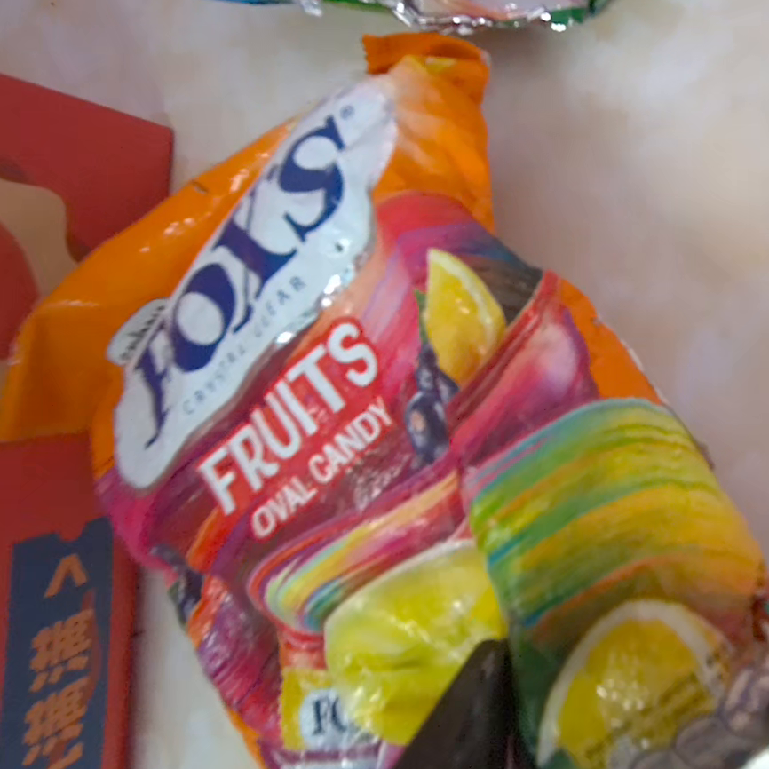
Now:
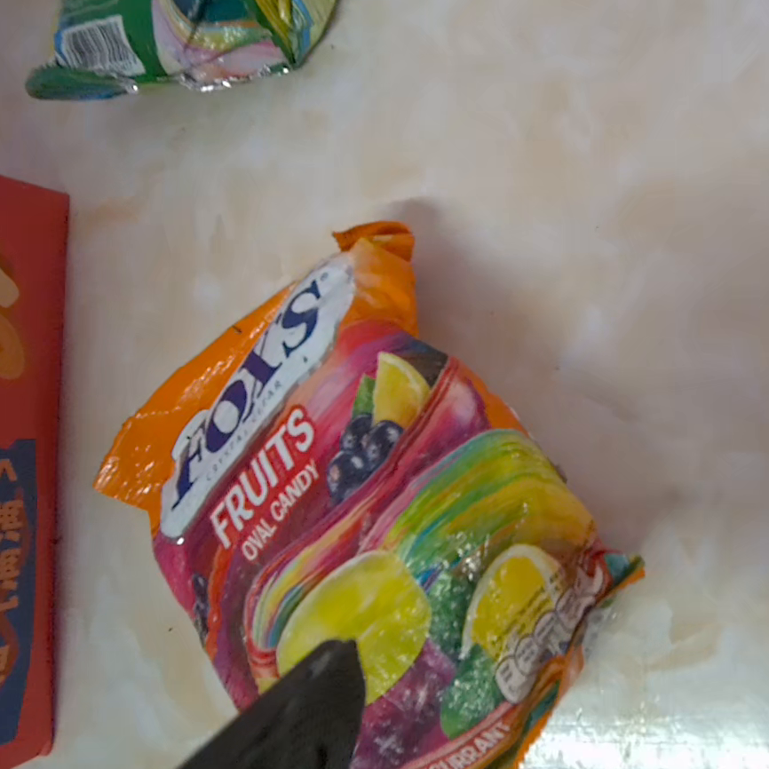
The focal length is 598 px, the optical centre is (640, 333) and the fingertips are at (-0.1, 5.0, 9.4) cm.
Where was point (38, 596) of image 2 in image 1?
[109, 726]
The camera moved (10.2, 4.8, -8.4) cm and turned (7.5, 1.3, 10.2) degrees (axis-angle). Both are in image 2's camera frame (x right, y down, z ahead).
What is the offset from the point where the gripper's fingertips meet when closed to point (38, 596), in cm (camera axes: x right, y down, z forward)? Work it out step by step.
Match in image 1: (109, 726)
Lens distortion: small
Corrected for the turn = (109, 726) rotated by (-7.5, -1.3, -10.2) degrees = (117, 966)
Disparity in y = 966 − 596 = 370 px
Pixels from centre = 966 − 333 = 633 px
Depth = (focal length × move down − pixels from centre × move ahead) / disparity = (598 × 4.8 − 633 × (-8.4)) / 370 = (2870.4 − (-5317.2)) / 370 = 8187.6 / 370 = 22.1 cm
Right of the camera ≈ -22.4 cm
Down from the camera ≈ 9.1 cm
Offset = (right, down, depth) − fingertips = (-22.4, 9.1, 22.1) − (-0.1, 5.0, 9.4) = (-22.3, 4.1, 12.7) cm
Would the fingertips close on that exact spot? no
